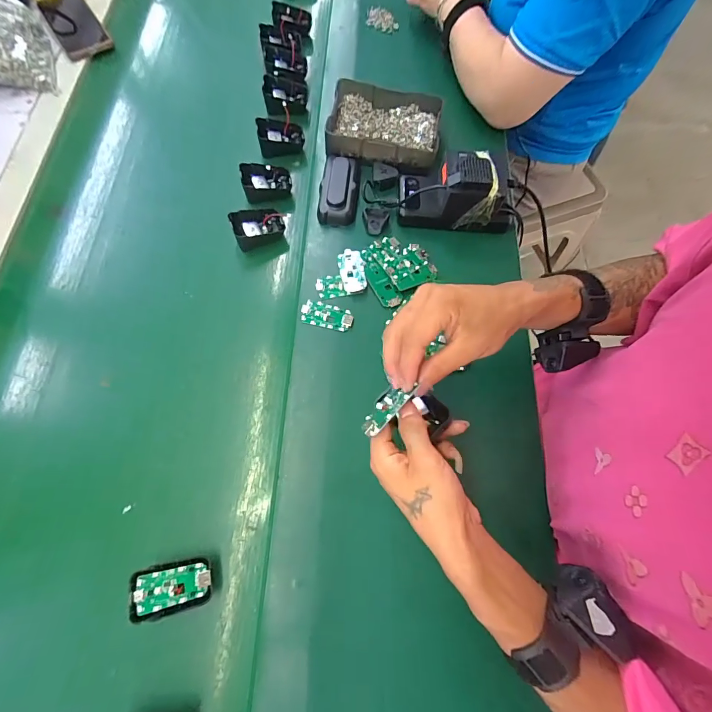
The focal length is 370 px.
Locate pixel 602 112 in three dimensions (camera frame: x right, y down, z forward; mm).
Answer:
(418, -413, 636)

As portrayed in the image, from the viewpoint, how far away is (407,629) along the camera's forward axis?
36.8 cm

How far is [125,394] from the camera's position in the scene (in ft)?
1.708

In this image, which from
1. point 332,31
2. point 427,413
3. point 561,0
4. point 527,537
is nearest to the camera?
point 427,413

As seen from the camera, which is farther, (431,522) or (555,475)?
(555,475)

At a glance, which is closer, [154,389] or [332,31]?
[154,389]

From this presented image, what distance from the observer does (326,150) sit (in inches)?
21.26

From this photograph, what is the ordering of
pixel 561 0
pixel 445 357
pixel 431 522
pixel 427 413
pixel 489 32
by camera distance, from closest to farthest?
pixel 431 522, pixel 445 357, pixel 427 413, pixel 561 0, pixel 489 32

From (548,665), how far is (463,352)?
23.1cm

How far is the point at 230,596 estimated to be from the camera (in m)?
0.374

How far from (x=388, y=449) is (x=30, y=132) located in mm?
727

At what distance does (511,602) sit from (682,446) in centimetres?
15.9

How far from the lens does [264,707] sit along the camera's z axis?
345 millimetres

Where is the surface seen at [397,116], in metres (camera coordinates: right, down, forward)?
(0.065, -0.369, 0.577)

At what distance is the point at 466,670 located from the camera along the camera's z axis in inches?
14.08

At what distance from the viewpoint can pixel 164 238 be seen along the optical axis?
55.4 cm

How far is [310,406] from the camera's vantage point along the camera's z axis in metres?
0.435

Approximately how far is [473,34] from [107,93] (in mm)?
625

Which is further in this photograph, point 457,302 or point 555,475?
point 555,475

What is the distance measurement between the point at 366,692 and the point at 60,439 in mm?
451

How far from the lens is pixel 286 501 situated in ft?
1.313

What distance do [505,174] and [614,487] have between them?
1.859 feet

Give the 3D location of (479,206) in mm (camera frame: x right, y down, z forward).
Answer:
(159, -191, 480)
